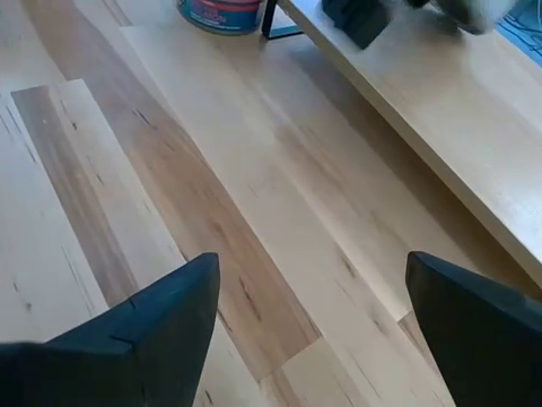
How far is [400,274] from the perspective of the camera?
232 mm

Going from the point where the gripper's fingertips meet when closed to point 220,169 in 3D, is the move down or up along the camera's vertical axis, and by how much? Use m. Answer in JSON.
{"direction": "up", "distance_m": 0.041}

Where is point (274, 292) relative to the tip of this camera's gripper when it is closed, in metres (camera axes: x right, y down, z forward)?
(-0.011, 0.031, 0.098)

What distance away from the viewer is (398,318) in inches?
8.47

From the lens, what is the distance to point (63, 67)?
259mm

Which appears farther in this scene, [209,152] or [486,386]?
[209,152]

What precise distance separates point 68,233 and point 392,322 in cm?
18.7

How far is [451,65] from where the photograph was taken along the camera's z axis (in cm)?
29.8

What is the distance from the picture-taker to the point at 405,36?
30.5 cm

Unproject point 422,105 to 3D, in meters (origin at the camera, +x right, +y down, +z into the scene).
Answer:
(0.108, -0.069, 0.259)

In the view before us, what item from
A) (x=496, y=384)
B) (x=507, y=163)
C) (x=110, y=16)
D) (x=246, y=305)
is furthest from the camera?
(x=110, y=16)

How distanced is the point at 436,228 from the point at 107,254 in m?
0.213

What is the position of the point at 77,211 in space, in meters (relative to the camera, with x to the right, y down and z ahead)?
(-0.107, 0.005, 0.205)

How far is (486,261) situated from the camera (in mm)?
253

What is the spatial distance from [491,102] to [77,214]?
30.1 centimetres

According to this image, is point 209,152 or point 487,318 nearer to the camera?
point 487,318

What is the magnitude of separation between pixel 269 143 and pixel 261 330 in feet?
0.431

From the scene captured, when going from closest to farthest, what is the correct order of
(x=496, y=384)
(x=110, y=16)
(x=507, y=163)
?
(x=496, y=384) → (x=507, y=163) → (x=110, y=16)

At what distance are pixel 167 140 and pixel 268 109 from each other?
8.3cm

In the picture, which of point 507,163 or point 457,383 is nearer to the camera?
point 457,383

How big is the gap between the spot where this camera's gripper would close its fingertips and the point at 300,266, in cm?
11.2

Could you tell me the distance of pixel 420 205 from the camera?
10.53 inches

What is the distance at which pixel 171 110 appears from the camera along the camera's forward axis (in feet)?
0.856

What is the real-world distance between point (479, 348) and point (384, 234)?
17.7cm

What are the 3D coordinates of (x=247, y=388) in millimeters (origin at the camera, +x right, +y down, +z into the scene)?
(-11, 89, 177)

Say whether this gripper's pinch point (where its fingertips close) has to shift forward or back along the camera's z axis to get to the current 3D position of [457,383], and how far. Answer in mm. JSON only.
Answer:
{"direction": "back", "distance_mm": 28}

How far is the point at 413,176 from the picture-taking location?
0.924ft
